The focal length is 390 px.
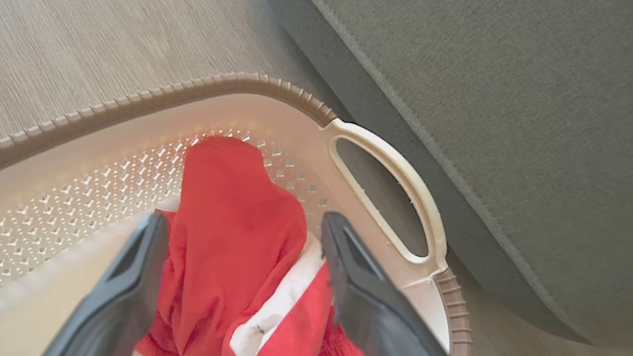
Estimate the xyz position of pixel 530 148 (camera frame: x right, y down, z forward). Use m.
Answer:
(0.149, -0.021, 0.298)

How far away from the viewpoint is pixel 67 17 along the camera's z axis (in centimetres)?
35.4

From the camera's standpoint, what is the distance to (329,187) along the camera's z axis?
0.275m

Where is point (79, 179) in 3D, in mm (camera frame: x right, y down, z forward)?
(-129, 1, 195)

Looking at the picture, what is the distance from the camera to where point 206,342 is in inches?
8.34

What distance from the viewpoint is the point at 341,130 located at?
24.8 cm

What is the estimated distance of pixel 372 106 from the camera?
38.3 centimetres

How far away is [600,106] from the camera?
263 millimetres

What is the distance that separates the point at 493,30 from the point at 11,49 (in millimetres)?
398

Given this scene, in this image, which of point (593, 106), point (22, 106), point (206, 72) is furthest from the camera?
point (206, 72)

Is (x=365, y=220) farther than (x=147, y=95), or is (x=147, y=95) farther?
(x=365, y=220)

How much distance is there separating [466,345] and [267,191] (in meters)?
0.146

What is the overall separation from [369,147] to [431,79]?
115mm

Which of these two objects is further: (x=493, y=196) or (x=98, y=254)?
(x=493, y=196)

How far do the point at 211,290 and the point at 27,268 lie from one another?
0.113m

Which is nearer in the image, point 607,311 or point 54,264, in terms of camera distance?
point 54,264

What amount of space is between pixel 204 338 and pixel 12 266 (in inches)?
4.67

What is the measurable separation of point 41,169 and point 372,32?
0.272m

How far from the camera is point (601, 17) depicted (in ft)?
0.805

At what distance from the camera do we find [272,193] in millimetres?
262

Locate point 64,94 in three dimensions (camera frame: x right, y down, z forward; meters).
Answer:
(-0.229, -0.077, 0.323)

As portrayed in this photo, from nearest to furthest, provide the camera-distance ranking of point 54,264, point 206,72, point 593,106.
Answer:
point 54,264, point 593,106, point 206,72

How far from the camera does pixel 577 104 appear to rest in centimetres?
27.0
